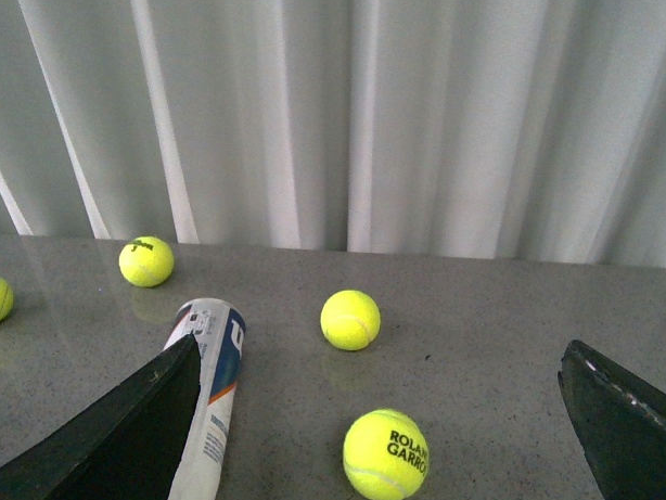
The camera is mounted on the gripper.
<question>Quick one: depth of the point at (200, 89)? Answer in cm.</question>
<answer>58.9 centimetres</answer>
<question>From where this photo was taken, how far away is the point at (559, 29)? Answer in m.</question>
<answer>0.525 metres</answer>
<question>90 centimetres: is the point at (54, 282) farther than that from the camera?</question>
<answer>No</answer>
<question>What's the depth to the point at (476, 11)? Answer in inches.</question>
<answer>20.4 inches</answer>
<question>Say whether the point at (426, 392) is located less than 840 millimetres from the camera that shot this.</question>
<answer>Yes</answer>
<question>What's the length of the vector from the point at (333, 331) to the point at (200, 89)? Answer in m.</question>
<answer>0.376 metres</answer>
